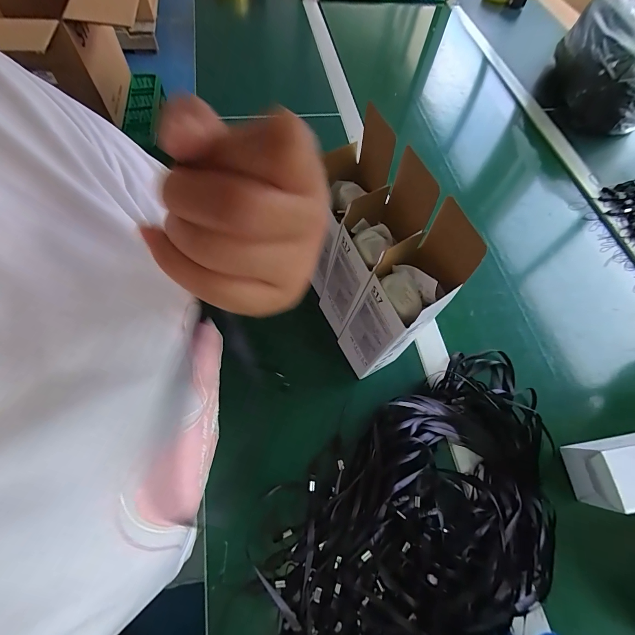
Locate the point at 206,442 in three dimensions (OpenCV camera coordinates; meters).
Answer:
(-0.086, 0.097, 0.249)

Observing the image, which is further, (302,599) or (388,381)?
(388,381)

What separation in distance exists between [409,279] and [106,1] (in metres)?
1.442

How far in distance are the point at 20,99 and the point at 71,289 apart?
105 mm

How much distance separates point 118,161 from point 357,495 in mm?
380

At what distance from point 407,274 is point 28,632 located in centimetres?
31.8

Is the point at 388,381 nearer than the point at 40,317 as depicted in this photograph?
No

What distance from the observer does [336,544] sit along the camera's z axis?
1.101 feet

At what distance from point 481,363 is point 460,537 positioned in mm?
219

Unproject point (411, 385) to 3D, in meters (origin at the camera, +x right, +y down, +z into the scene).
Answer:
(0.123, 0.089, 0.421)

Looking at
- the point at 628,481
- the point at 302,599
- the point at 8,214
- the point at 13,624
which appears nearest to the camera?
the point at 13,624

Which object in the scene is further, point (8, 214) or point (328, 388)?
point (328, 388)

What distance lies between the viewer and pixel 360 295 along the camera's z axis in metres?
0.335

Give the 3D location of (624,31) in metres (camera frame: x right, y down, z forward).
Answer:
(0.641, -0.597, 0.672)

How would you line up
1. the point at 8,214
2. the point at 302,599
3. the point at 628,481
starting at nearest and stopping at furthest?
the point at 8,214 → the point at 302,599 → the point at 628,481

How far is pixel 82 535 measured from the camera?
0.161 meters

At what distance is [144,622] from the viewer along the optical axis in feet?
2.723

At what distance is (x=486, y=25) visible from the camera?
3.567ft

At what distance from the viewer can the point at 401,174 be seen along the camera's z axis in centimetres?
29.3

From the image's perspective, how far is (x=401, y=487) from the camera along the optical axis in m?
0.351

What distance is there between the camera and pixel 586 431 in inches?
16.85

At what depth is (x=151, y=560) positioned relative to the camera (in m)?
0.188

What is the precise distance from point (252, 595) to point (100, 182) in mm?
391
